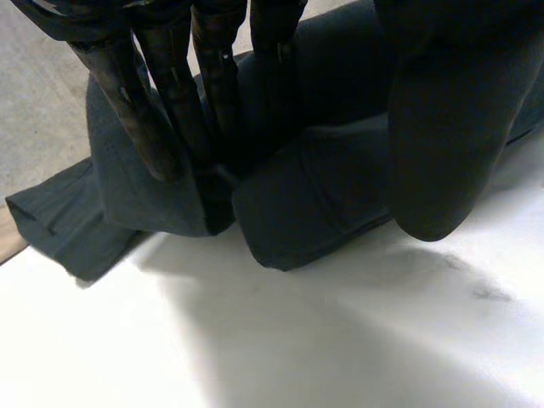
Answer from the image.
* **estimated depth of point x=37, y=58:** 0.557 m
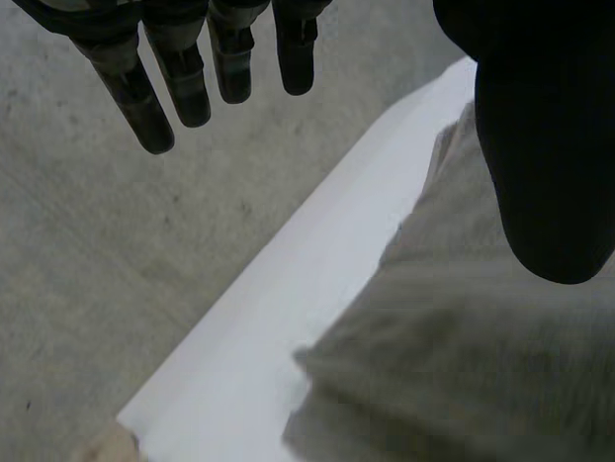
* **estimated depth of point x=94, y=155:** 0.590 m
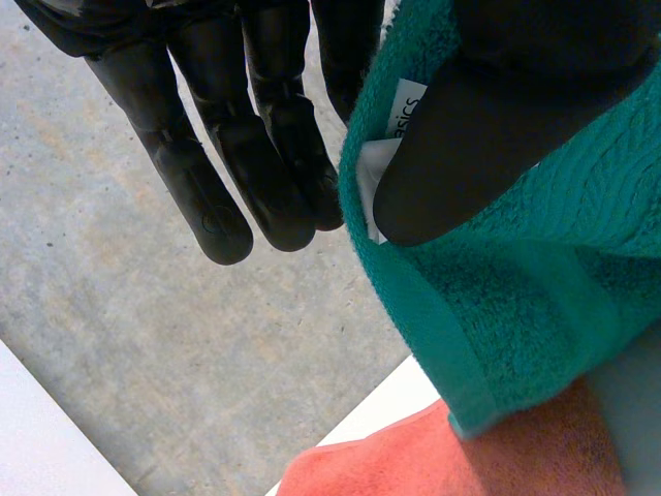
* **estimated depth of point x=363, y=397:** 0.608 m
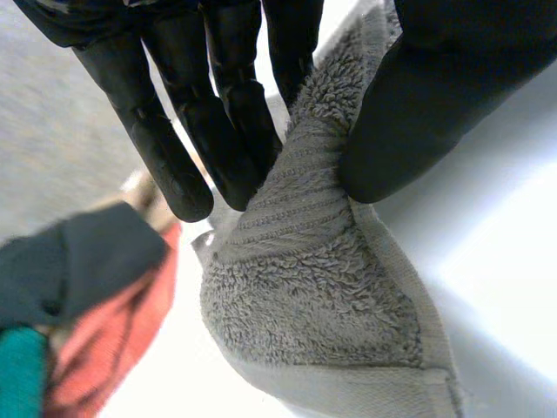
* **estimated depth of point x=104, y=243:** 0.353 m
